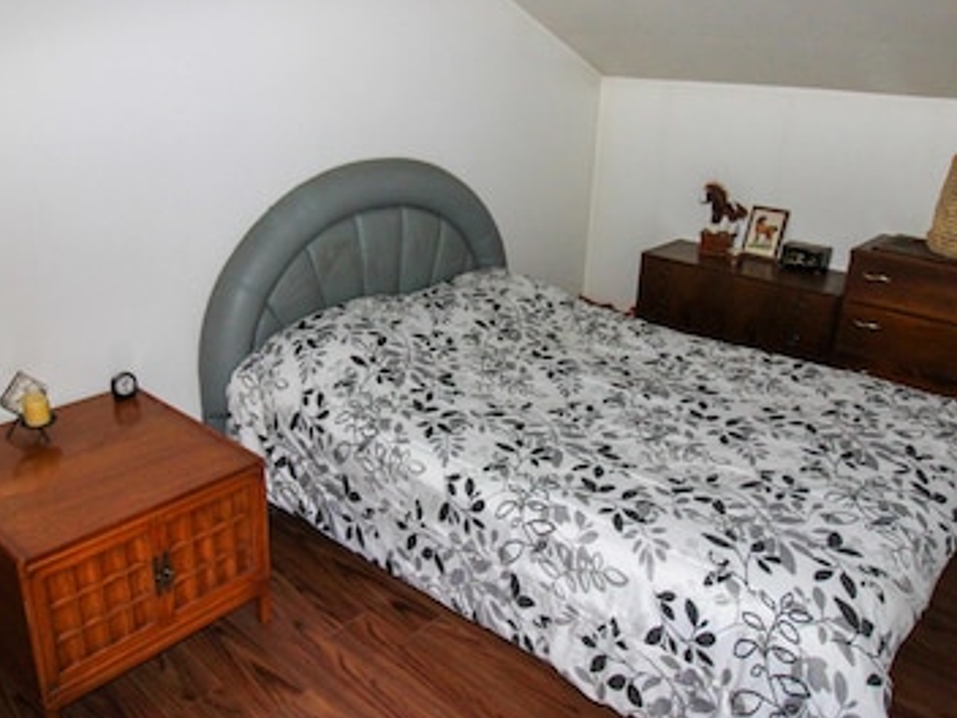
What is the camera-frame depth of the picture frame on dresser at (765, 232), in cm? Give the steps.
Edge pixels: (771, 206), (757, 258)
Physical size across the line of sight ≈ 25.2 cm
Size in pixels = sqrt((771 - 757)^2 + (258 - 206)^2) = 54 px
Focal length ≈ 780 px
Distance from the camera = focal length * physical size / size in pixels = 780 * 25.2 / 54 = 364.0 cm
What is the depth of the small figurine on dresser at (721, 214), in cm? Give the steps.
Edge pixels: (718, 182), (713, 256)
Physical size across the line of sight ≈ 35.6 cm
Size in pixels = sqrt((718 - 713)^2 + (256 - 182)^2) = 74 px
Distance from the camera = focal length * physical size / size in pixels = 780 * 35.6 / 74 = 375.2 cm
